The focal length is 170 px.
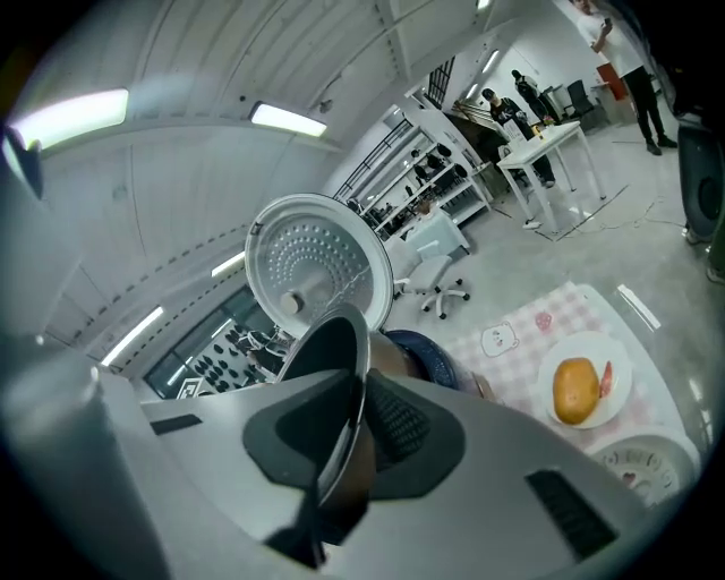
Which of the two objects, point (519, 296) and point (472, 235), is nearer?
point (519, 296)

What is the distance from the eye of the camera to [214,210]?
6.118 feet

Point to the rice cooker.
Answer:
(423,355)

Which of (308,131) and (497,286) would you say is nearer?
(497,286)

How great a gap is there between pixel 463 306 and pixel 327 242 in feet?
5.424

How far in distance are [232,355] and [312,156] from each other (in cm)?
469.4

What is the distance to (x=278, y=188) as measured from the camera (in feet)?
9.199

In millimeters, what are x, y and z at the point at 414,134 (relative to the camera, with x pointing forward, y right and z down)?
(2339, 921, -2692)

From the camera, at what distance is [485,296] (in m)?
1.377

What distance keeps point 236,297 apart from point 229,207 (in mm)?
2810

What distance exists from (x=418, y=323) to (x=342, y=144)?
12.041 ft

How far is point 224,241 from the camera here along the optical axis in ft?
8.584

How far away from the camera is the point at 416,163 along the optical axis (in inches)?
91.80

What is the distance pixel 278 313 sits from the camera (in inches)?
12.82

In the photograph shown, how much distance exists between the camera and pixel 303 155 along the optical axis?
2506 mm

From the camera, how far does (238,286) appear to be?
4.084 meters

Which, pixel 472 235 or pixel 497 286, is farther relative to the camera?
pixel 472 235

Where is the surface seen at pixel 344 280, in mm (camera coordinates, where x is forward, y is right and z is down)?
(264, -26, -11)
